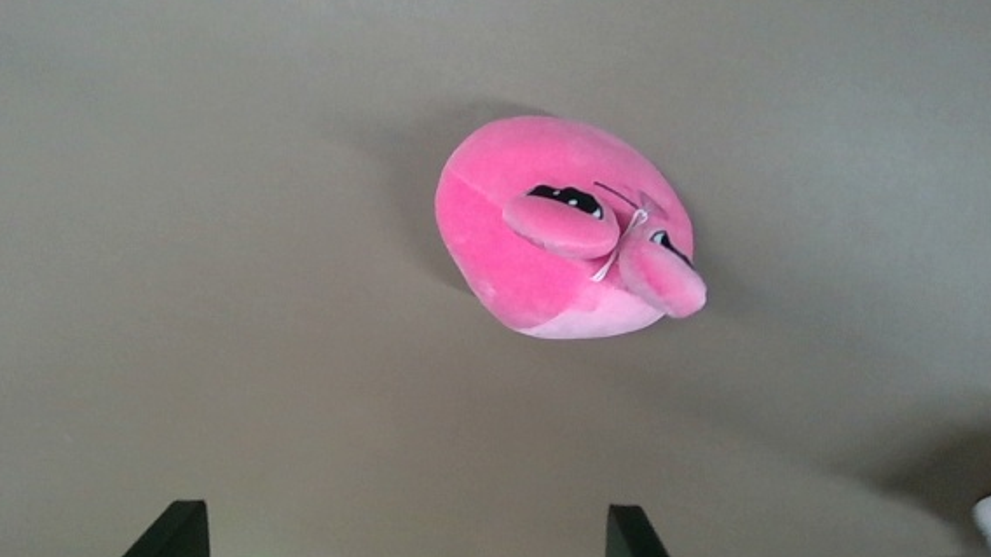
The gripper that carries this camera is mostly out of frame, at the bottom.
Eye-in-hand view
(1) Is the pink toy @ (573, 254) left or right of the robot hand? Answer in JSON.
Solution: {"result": "right"}
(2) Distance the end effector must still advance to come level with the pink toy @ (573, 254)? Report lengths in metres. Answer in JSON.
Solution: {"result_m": 0.191}
